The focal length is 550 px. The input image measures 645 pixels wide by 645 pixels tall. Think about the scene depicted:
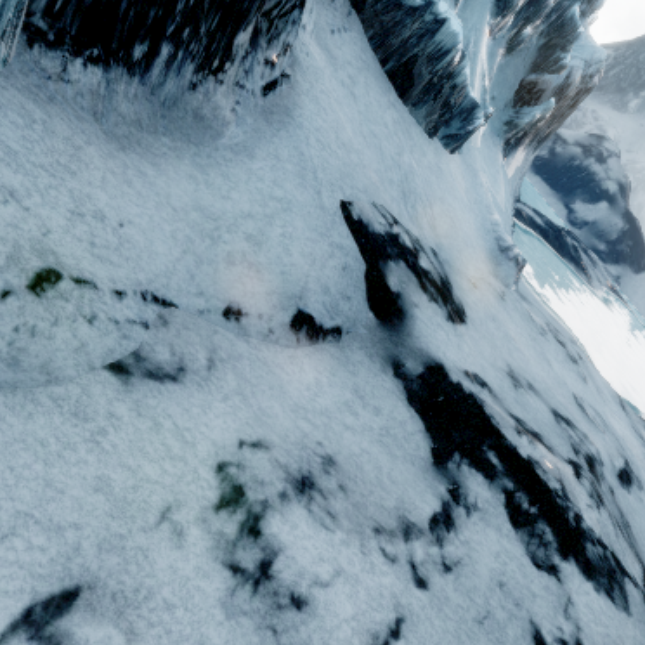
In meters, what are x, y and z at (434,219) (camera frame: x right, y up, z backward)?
(1.93, 1.77, -9.16)

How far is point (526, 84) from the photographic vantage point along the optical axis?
14.7 metres

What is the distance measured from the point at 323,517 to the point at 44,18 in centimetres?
378

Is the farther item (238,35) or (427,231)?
(427,231)

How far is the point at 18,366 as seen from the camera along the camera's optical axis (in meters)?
3.14

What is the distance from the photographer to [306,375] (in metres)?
4.83

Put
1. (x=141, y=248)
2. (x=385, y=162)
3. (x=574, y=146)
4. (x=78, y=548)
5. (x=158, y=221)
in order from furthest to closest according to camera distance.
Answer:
1. (x=574, y=146)
2. (x=385, y=162)
3. (x=158, y=221)
4. (x=141, y=248)
5. (x=78, y=548)

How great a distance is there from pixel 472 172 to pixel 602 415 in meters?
5.91

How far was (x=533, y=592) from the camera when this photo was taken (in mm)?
4724

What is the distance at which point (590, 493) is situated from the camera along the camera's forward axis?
6387 mm

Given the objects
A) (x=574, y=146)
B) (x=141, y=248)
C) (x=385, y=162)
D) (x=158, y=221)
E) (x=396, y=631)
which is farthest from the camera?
(x=574, y=146)

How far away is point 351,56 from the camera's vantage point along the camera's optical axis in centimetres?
808

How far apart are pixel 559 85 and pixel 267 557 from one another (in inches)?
637

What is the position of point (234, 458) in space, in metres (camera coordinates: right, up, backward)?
(-0.53, -0.85, -3.69)

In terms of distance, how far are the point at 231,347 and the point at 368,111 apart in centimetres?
522

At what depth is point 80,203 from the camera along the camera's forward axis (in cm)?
375

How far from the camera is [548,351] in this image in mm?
10502

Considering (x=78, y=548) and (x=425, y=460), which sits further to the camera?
(x=425, y=460)

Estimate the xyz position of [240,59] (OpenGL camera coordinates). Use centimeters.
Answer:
(-78, 255, -530)

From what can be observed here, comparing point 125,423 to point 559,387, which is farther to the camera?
point 559,387

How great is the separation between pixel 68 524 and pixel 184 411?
97 cm

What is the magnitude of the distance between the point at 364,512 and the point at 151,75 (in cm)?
380

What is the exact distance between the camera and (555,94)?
50.6 ft
